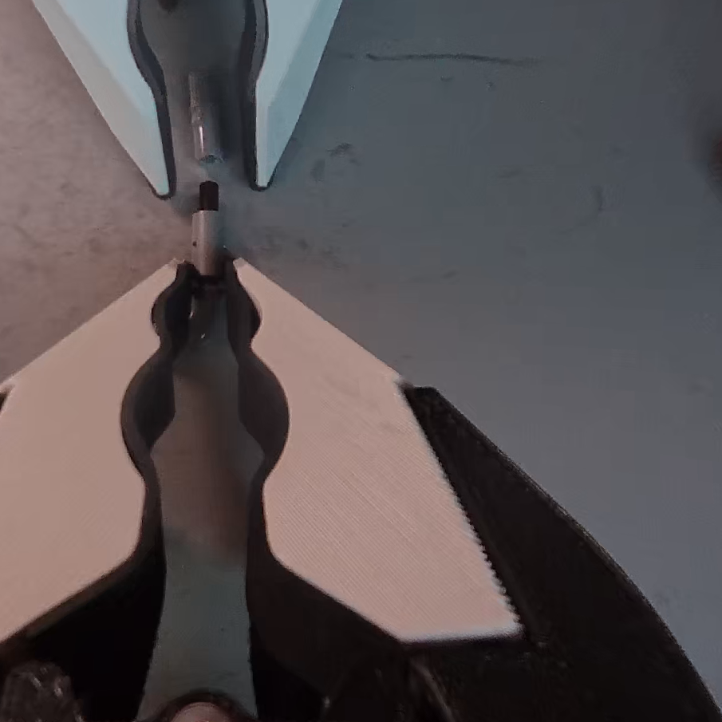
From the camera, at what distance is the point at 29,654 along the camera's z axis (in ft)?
0.19

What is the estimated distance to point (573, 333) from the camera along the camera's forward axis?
0.544ft

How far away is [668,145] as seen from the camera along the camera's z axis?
17.9 cm

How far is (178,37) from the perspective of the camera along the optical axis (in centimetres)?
15.8

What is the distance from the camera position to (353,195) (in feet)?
0.53

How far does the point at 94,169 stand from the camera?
0.487 ft
